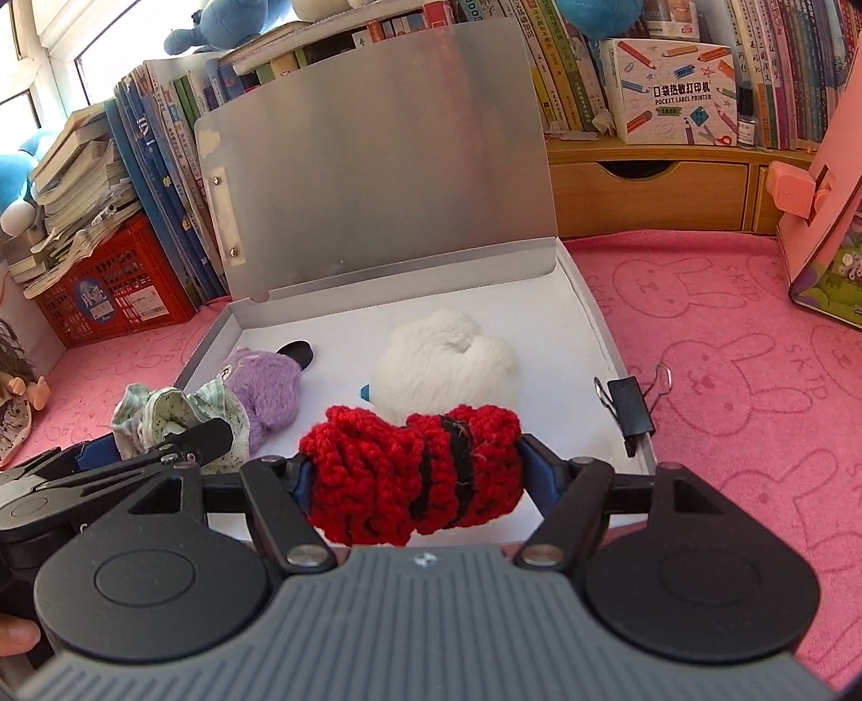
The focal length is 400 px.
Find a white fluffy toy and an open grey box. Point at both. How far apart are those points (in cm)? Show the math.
White fluffy toy: pixel (447, 362), depth: about 20.4 cm
Open grey box: pixel (557, 332), depth: about 25.5 cm
Difference across the image: about 7.7 cm
Depth difference = 25.5 - 20.4 = 5.1 cm
Total distance = sqrt(difference across the image^2 + depth difference^2) = sqrt(7.7^2 + 5.1^2) = 9.2 cm
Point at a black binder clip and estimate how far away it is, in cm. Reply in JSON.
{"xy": [631, 407], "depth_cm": 16.5}
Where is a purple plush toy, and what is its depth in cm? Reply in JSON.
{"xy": [267, 386], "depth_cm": 24.5}
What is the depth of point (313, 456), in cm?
11.0
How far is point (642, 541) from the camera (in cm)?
5.5
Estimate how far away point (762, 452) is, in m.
0.15
